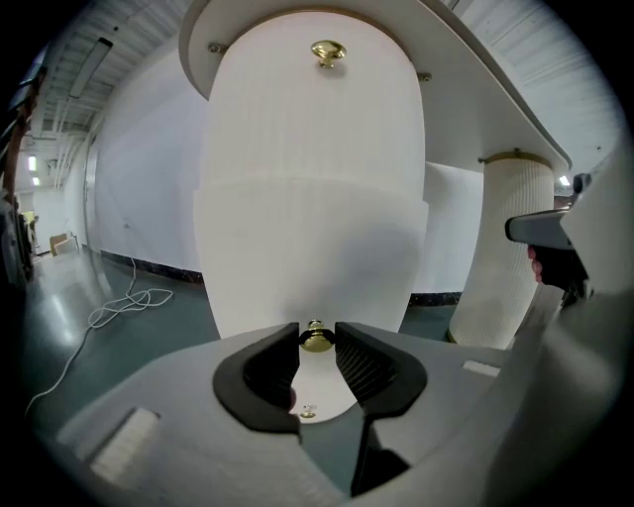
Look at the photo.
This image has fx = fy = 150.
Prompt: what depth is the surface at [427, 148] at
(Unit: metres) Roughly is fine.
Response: 0.52 metres

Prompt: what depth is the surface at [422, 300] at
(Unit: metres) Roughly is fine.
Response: 0.71 metres

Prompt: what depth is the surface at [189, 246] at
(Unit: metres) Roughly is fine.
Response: 0.73 metres

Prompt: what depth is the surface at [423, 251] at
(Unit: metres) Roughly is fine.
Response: 0.65 metres

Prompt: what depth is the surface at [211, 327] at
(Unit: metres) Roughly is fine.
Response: 0.52 metres

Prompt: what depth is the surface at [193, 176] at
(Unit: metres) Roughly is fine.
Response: 0.63 metres

